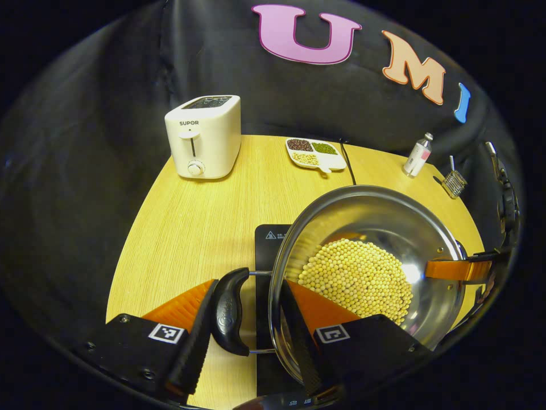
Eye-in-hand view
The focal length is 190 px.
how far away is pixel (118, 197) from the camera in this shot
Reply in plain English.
Along the camera's viewing axis, pixel (118, 197) is 0.298 m out.

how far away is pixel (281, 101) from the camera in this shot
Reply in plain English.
Along the camera's viewing axis, pixel (281, 101) is 0.495 m out.

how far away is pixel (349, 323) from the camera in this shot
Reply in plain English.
Along the camera's viewing axis, pixel (349, 323) is 0.068 m out.

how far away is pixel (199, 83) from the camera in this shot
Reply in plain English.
Along the camera's viewing axis, pixel (199, 83) is 0.415 m out.

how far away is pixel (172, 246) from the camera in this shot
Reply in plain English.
Along the camera's viewing axis, pixel (172, 246) is 0.255 m out.

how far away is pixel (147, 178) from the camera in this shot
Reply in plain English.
Along the camera's viewing axis, pixel (147, 178) is 0.408 m out.

